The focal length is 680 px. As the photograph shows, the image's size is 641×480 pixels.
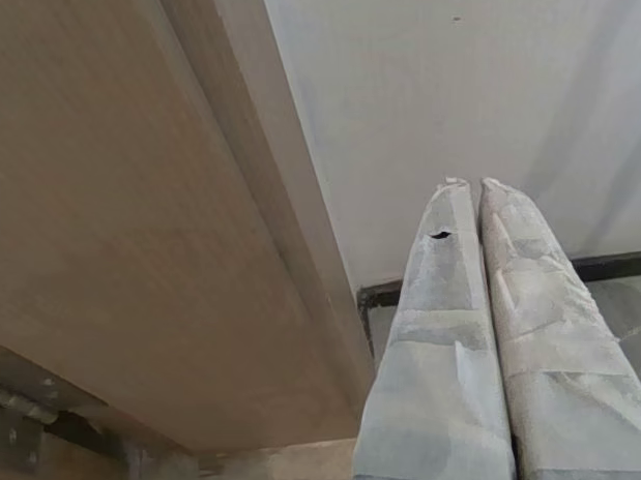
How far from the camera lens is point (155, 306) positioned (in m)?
0.40

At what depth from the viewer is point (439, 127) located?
0.52m

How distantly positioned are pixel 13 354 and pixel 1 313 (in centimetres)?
8.7

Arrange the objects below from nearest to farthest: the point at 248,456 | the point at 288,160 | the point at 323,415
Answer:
the point at 288,160, the point at 323,415, the point at 248,456

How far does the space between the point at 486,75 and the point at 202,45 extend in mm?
286

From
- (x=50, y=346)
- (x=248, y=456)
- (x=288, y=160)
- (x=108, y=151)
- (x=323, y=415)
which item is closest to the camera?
(x=108, y=151)

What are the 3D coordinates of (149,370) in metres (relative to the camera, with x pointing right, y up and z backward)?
(-0.118, -0.092, -0.497)

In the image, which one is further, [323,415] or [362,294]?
[362,294]

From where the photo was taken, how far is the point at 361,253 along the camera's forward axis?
70.5 centimetres

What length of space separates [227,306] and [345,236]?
0.922ft

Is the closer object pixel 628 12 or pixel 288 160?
pixel 288 160

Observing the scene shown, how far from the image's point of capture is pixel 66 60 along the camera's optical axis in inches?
9.04

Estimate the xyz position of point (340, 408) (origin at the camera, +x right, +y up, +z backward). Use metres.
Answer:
(0.020, -0.153, -0.618)

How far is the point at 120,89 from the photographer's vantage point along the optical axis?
0.24 metres

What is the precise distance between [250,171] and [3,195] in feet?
0.33

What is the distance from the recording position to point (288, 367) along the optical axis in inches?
20.13

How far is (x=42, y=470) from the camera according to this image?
600 millimetres

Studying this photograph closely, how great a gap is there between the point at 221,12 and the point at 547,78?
0.32 metres

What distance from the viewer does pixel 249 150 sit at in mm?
288

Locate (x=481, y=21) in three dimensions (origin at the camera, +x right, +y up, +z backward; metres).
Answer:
(0.104, 0.141, -0.425)

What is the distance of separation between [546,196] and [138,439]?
0.47 m

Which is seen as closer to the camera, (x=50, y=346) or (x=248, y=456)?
(x=50, y=346)

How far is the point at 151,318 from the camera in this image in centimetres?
41.5
